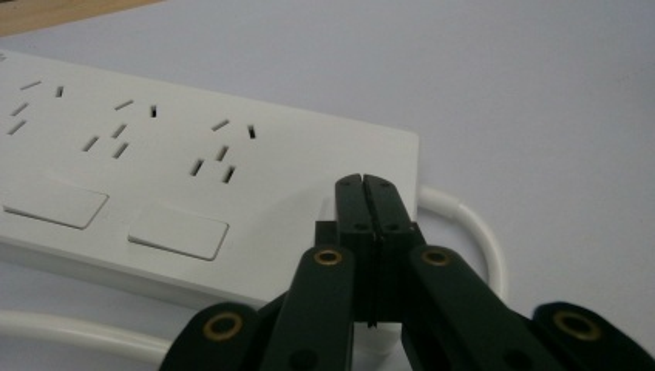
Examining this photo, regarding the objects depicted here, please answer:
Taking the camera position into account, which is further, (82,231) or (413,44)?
(413,44)

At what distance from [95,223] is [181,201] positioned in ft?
0.089

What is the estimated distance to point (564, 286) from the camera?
134mm

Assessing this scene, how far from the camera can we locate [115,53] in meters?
0.203

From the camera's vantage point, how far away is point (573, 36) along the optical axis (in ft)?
0.834

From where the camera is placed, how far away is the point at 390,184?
0.098m

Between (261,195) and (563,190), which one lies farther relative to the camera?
(563,190)

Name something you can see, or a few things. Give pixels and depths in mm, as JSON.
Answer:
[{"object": "white power strip", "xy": [153, 163], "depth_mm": 125}]

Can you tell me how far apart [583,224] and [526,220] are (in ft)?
0.088

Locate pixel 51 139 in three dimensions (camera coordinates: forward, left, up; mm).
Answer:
(128, 106, 18)

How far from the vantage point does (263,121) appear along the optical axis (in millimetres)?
142

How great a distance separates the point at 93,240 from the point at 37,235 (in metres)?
0.017

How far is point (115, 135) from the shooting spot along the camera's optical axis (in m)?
0.132

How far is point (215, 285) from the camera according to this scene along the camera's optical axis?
0.100 m

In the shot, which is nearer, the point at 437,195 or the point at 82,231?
the point at 82,231

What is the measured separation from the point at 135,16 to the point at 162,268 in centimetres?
20.8

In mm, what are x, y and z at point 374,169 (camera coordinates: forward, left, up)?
(132, -18, 7)

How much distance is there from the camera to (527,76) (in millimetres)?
218
